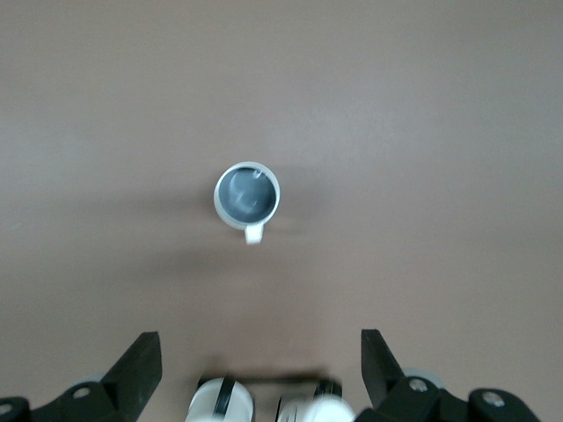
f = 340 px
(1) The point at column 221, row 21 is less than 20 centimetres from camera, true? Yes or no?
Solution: No
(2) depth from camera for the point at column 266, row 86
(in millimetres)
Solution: I'd estimate 516 millimetres.
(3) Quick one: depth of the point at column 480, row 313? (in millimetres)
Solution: Roughly 562 millimetres.
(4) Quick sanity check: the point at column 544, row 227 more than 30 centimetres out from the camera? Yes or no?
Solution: Yes
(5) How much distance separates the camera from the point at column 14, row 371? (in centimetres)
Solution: Depth: 56.5 centimetres.
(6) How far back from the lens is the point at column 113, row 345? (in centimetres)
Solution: Close to 56.2 centimetres.
